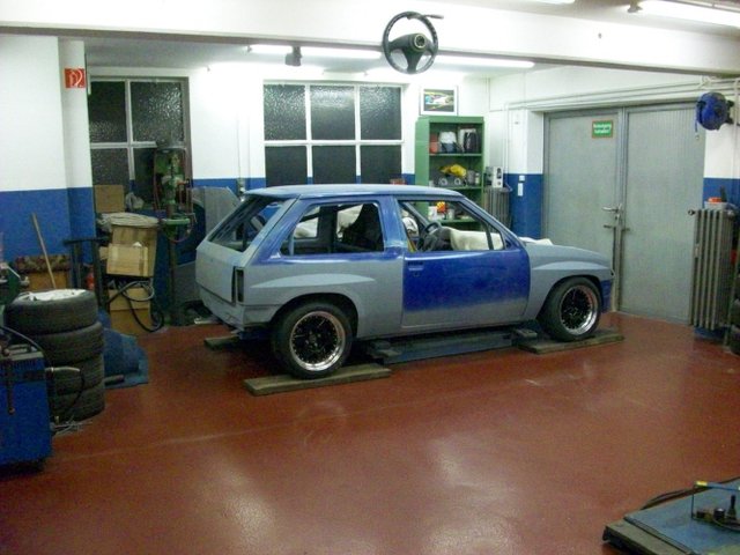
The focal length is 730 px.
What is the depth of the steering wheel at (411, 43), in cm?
442.0
